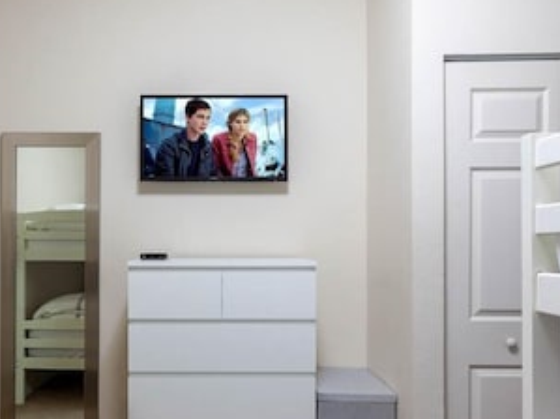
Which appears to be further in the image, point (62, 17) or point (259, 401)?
point (62, 17)

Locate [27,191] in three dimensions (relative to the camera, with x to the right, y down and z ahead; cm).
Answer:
(-129, -9, 278)

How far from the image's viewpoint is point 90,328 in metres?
2.74

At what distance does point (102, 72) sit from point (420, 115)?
1591 mm

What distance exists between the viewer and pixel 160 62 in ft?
9.39

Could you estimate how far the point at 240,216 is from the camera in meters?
2.86

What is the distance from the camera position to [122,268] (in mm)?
2780

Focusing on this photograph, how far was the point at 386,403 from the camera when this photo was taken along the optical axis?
92.2 inches

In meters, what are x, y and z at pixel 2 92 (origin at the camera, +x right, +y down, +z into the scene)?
(-1.42, -0.59, 2.79)

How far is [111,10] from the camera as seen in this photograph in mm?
2858

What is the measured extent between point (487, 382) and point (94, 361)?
1.79 meters

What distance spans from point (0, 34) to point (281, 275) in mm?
1896

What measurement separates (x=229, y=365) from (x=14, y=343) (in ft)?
3.97

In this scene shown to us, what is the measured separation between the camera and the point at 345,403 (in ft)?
7.66

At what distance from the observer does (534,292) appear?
126cm

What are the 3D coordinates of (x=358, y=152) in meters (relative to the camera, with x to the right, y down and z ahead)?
(0.38, -0.28, 2.94)

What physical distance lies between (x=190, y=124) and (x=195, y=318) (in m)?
1.00

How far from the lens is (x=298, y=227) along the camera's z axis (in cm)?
288

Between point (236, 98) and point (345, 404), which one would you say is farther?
point (236, 98)

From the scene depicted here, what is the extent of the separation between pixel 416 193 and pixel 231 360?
0.99m

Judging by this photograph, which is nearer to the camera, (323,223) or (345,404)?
(345,404)
